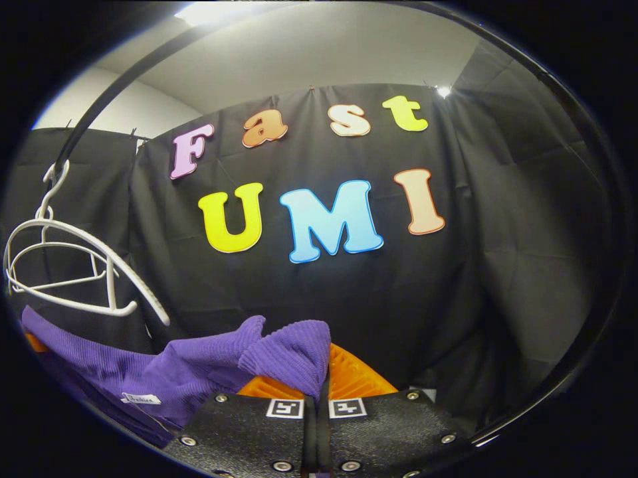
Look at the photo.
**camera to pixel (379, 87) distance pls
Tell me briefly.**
From the lens, pixel (379, 87) is about 84.2 cm away.

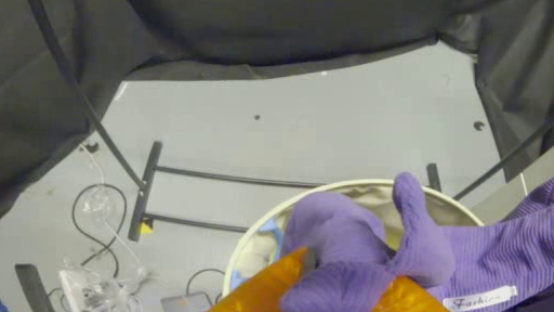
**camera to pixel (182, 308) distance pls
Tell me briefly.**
From the lens, pixel (182, 308) is about 68.1 cm away.

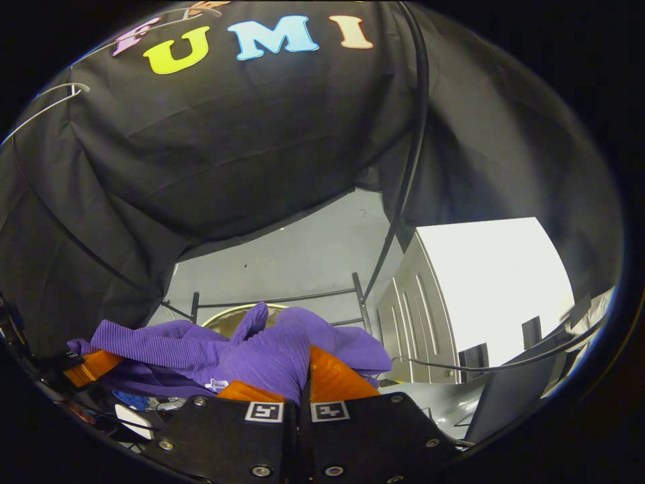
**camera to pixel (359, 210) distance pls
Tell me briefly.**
From the lens, pixel (359, 210) is about 124.2 cm away.

